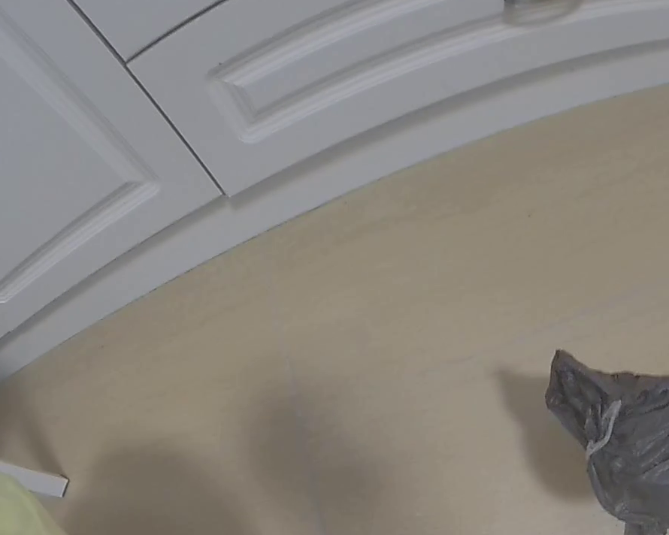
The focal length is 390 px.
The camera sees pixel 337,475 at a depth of 30.2 cm.
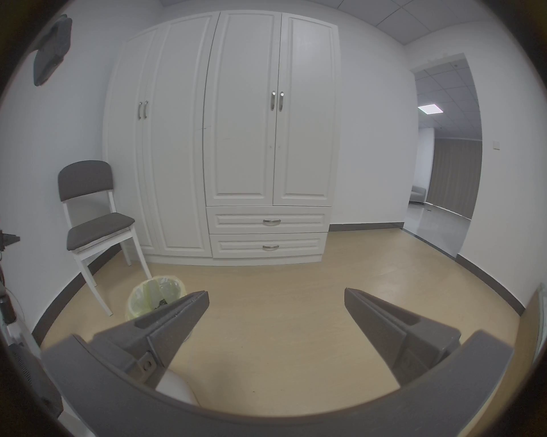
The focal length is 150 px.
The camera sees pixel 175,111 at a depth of 61.2 cm.
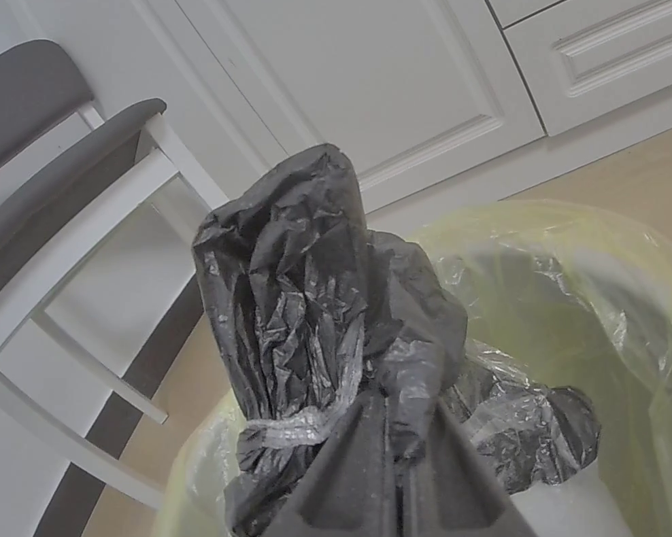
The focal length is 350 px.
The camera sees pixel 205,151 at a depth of 64.5 cm.
